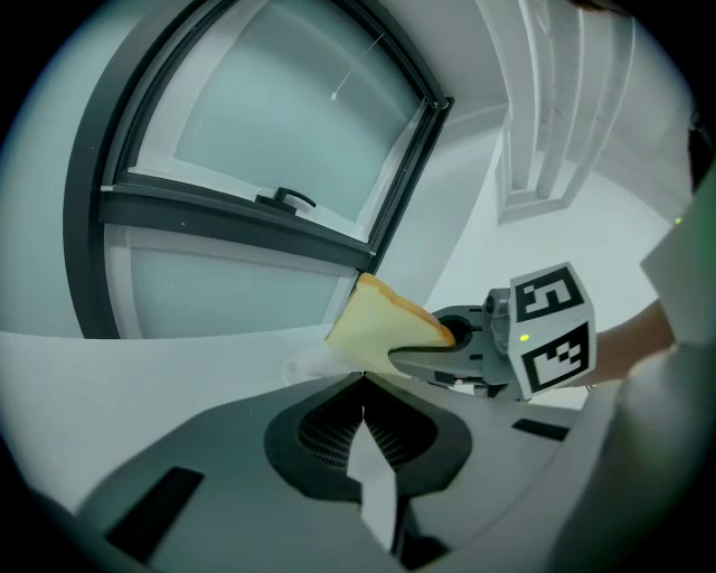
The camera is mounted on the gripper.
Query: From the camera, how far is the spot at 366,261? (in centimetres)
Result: 70.4
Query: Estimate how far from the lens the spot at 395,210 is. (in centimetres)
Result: 64.5
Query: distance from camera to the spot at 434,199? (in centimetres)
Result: 56.0
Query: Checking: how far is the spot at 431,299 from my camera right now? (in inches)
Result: 22.3
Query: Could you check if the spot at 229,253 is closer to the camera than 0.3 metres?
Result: no
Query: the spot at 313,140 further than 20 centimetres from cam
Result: yes
